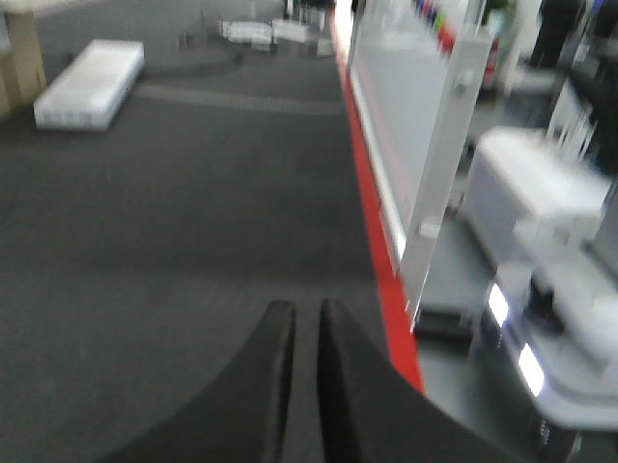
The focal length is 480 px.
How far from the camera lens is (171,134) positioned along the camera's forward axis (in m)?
1.05

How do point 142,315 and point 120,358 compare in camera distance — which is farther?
point 142,315

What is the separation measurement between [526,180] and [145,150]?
139.0 centimetres

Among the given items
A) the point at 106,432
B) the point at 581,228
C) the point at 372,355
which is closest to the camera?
the point at 372,355

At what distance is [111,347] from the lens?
529mm

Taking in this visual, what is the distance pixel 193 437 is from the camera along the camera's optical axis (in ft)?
0.22

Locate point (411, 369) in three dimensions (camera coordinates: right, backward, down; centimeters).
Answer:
(11.6, -53.7, 17.3)

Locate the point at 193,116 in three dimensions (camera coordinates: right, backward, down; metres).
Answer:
(-0.275, -1.155, -0.241)

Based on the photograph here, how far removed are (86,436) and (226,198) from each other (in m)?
0.46

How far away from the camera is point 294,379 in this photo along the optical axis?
513 mm

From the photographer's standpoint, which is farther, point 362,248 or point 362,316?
point 362,248

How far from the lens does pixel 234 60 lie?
1.63 metres

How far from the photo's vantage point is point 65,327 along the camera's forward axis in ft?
1.80

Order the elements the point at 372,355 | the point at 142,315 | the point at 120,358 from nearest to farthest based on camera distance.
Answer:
the point at 372,355 → the point at 120,358 → the point at 142,315

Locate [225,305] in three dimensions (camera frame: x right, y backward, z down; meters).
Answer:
(-0.103, -0.600, 0.113)

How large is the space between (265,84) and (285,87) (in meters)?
0.06

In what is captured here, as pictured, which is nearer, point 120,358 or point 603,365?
point 120,358

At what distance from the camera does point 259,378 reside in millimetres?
83

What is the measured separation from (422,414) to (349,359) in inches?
0.77

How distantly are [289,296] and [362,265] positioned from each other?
12.9 cm

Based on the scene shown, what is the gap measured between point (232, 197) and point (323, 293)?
11.30 inches

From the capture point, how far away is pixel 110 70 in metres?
1.23

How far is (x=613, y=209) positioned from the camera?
3.730 ft
